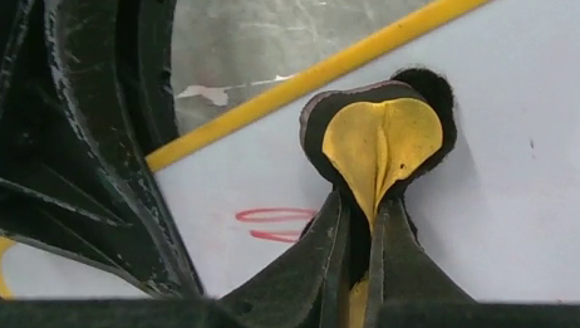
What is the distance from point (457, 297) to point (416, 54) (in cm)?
7.5

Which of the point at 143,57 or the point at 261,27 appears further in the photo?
the point at 261,27

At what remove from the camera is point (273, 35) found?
0.379m

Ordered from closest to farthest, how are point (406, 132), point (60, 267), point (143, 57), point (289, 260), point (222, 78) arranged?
point (289, 260) → point (406, 132) → point (143, 57) → point (60, 267) → point (222, 78)

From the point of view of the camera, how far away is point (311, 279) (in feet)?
0.291

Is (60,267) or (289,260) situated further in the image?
(60,267)

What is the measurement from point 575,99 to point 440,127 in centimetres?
3.4

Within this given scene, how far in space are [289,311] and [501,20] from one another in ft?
0.285

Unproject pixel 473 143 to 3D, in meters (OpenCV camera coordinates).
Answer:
(0.049, -0.005, 0.139)

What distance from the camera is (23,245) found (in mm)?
227

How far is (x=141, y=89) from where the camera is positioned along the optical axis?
18.4 centimetres

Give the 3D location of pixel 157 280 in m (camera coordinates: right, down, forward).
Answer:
(-0.045, 0.041, 0.203)

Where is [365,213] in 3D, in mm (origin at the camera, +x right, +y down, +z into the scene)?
(18, 11, 126)

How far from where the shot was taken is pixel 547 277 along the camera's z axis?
14.0 centimetres

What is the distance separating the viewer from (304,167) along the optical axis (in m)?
0.166

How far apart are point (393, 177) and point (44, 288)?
159 millimetres

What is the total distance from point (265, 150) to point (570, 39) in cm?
9.2

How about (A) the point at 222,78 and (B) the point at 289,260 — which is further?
(A) the point at 222,78

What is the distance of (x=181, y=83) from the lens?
0.377m

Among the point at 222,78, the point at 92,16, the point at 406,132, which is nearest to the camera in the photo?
the point at 406,132

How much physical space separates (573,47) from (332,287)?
0.082m

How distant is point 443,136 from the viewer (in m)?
0.132

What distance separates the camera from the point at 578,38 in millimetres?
116
